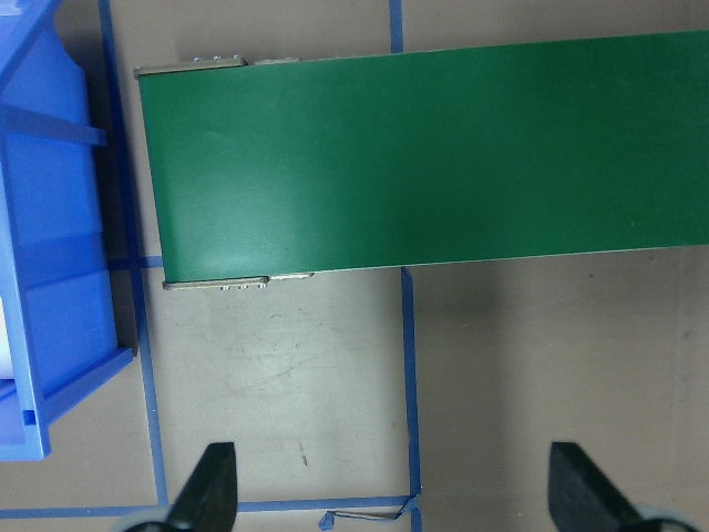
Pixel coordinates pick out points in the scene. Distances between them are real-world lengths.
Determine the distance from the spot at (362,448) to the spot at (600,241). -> ~27.4cm.
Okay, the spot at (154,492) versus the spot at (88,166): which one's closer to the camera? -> The spot at (88,166).
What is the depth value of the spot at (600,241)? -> ~37.7cm.
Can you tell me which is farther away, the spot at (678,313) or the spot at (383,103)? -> The spot at (678,313).
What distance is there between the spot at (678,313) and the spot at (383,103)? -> ~32.0cm.
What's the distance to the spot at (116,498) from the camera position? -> ~49.0cm.
